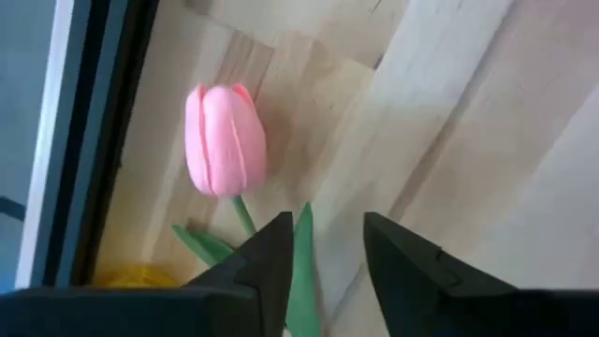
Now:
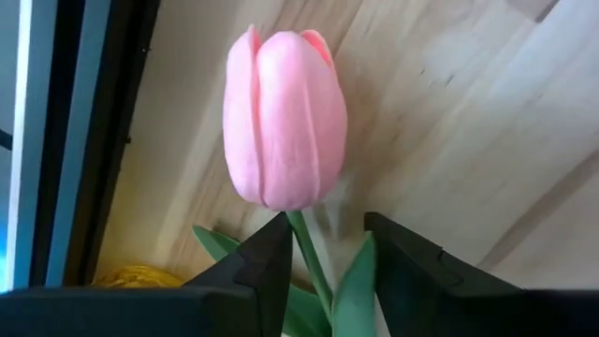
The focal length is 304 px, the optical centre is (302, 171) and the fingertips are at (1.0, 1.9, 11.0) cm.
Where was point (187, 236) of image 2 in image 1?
[167, 234]
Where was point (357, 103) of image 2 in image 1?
[276, 125]
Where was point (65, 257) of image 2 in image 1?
[73, 257]
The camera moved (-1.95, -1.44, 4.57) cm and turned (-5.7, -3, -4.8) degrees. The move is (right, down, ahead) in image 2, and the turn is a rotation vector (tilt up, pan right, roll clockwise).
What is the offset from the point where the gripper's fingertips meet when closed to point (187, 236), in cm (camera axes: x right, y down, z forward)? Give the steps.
Match in image 1: (167, 234)
Lens distortion: small
With the camera's turn undone = (167, 234) rotated by (5.7, 3, 4.8) degrees = (184, 192)
Parallax in y = 192 − 236 = -44 px
Pixels from centre = 192 − 171 = 21 px
Depth = (focal length × move down − pixels from centre × move ahead) / parallax = (304 × (-1.44) − 21 × 4.57) / (-44) = (-437.76 − 95.97) / (-44) = -533.73 / (-44) = 12.1 cm
Right of the camera = (x − centre x) × depth / focal length = (187 − 302) × 12.1 / 304 = -4.6 cm
Down from the camera = (y − centre y) × depth / focal length = (236 − 171) × 12.1 / 304 = 2.6 cm
Offset = (right, down, depth) − fingertips = (-4.6, 2.6, 12.1) − (1.0, 1.9, 11.0) = (-5.6, 0.7, 1.1) cm
Between the fingers? no
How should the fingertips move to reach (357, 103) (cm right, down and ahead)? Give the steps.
Match in image 1: (276, 125)
Lens distortion: small
With the camera's turn undone = (276, 125) rotated by (5.7, 3, 4.8) degrees = (297, 92)
Parallax in x = 297 − 357 = -60 px
Pixels from centre = 297 − 302 = -5 px
Depth = (focal length × move right − pixels from centre × move ahead) / parallax = (304 × (-1.95) − (-5) × 4.57) / (-60) = (-592.8 − (-22.85)) / (-60) = -569.95 / (-60) = 9.5 cm
Right of the camera = (x − centre x) × depth / focal length = (357 − 302) × 9.5 / 304 = 1.7 cm
Down from the camera = (y − centre y) × depth / focal length = (103 − 171) × 9.5 / 304 = -2.1 cm
Offset = (right, down, depth) − fingertips = (1.7, -2.1, 9.5) − (1.0, 1.9, 11.0) = (0.7, -4.0, -1.5) cm
Between the fingers? no
